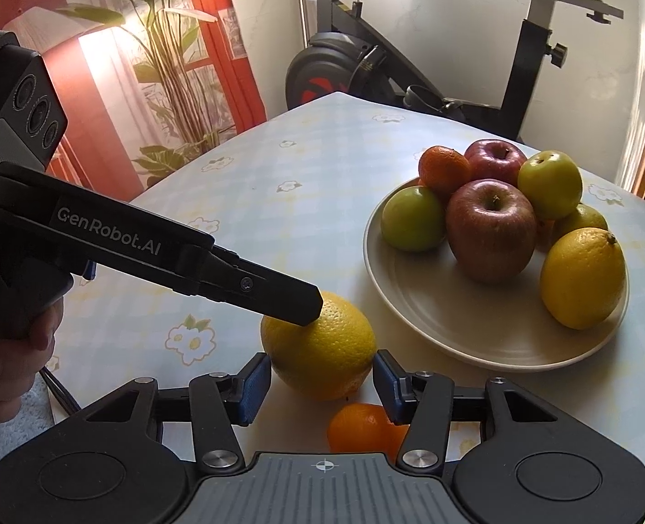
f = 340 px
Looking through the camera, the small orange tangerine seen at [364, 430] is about 13.5 centimetres away.
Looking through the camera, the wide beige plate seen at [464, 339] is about 18.7 centimetres away.
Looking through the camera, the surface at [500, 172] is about 21.2 centimetres away.
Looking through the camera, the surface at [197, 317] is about 24.5 centimetres away.
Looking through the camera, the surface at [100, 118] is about 57.3 centimetres away.
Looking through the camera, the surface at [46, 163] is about 14.3 centimetres away.
